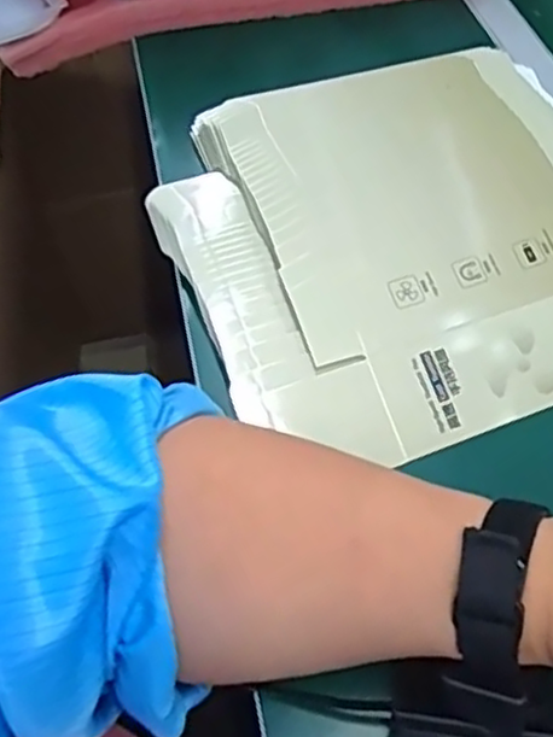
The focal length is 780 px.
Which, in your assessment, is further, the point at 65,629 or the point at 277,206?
the point at 277,206

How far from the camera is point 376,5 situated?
661 mm

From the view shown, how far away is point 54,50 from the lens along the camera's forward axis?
633mm

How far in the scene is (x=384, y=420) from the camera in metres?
0.420

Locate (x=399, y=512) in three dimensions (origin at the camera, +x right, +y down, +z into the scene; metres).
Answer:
(0.051, 0.056, 0.322)

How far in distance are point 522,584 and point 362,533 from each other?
6.4 cm

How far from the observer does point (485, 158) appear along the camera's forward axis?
481mm

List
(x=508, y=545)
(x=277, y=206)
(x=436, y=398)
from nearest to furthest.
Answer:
1. (x=508, y=545)
2. (x=436, y=398)
3. (x=277, y=206)

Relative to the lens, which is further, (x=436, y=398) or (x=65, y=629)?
(x=436, y=398)

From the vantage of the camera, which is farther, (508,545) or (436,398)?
(436,398)

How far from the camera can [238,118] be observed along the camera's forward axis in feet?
1.659

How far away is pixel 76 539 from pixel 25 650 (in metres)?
0.036

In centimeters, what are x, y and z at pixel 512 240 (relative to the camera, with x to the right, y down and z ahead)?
(14.5, -7.8, 45.6)

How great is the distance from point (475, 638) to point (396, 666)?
4.6 centimetres

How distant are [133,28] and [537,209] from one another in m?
0.371

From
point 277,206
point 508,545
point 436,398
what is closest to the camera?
point 508,545

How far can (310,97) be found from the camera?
0.529m

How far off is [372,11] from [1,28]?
11.93 inches

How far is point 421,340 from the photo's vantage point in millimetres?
436

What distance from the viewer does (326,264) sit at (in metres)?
0.449

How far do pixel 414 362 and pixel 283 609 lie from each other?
15.8 cm

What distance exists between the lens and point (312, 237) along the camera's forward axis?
45.6 cm

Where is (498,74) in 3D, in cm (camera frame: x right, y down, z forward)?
(16.1, -21.4, 52.7)
